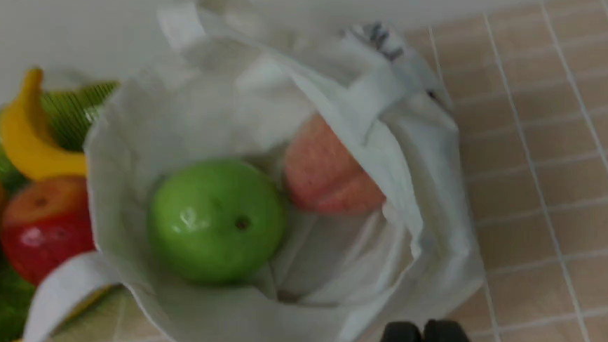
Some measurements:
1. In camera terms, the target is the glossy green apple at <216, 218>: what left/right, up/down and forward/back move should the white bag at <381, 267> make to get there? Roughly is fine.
93 mm left / 30 mm up / 23 mm back
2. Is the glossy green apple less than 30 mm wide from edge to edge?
no
